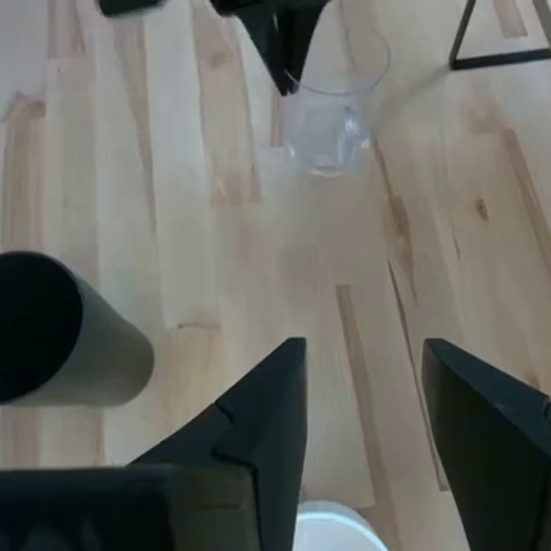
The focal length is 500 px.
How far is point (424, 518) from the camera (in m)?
0.331
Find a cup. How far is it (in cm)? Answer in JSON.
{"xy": [31, 345], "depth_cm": 30.0}
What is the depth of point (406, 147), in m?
0.423
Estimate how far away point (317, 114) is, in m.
0.414
